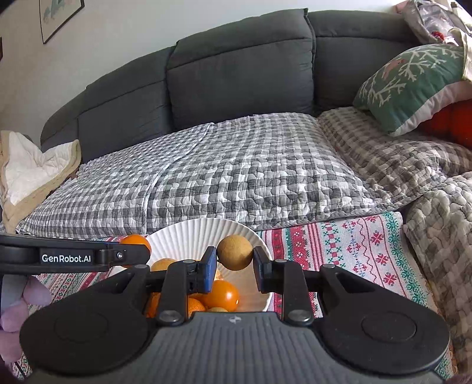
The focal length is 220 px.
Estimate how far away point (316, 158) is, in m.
0.346
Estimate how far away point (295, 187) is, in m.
0.305
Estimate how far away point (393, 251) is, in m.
0.207
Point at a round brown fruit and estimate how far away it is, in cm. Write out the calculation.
Pixel: (235, 252)
Edge pixels: (222, 239), (248, 265)
Apparent size = sqrt((248 - 222)^2 + (265 - 239)^2) = 37 px
True size ≈ 2.4 cm
Depth = focal length * true size / apparent size = 220 * 2.4 / 37 = 14.3 cm
